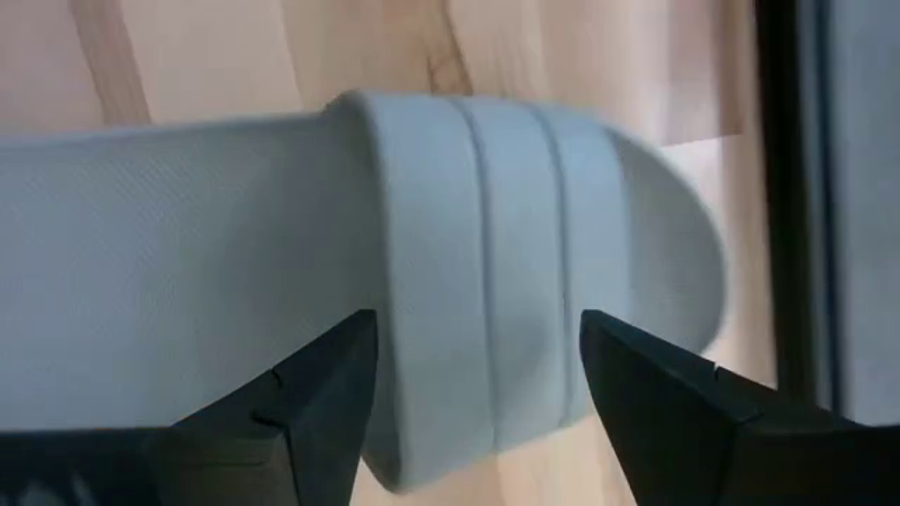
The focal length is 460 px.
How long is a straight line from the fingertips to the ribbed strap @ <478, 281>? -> About 12 millimetres.
